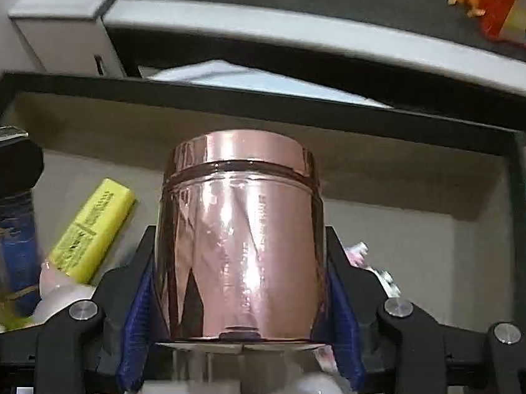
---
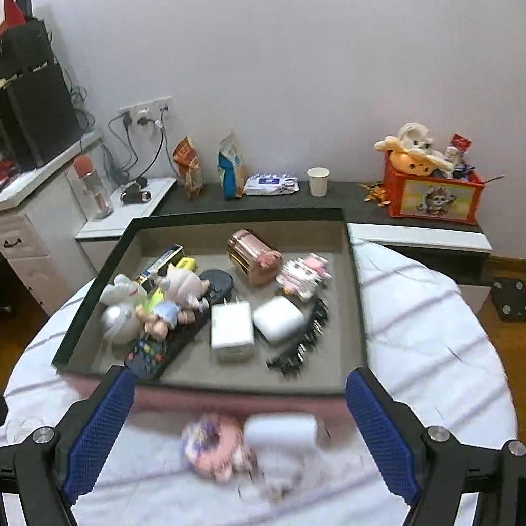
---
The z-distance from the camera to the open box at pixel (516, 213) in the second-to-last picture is 13cm.
